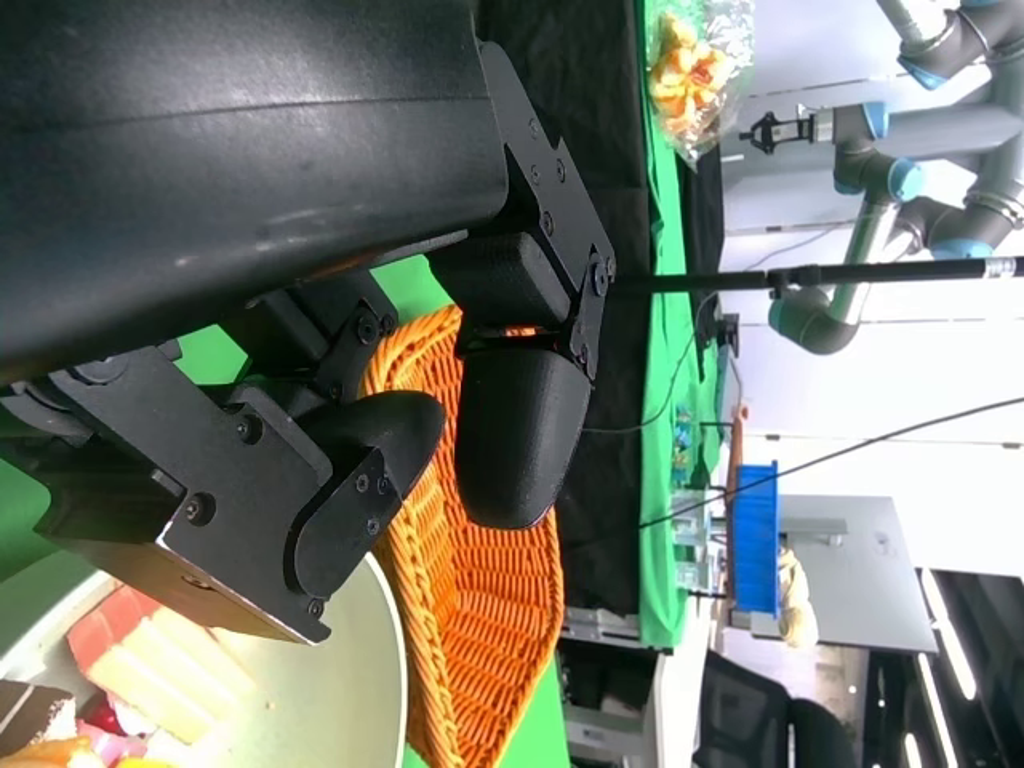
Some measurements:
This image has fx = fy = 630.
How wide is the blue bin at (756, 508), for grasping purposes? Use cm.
7.5 cm wide.
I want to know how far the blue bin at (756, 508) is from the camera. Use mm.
1097 mm.
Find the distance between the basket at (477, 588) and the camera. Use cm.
Its depth is about 51.9 cm.
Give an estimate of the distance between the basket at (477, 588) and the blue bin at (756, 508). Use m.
They're about 0.731 m apart.
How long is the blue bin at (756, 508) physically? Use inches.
My estimate is 10.2 in.
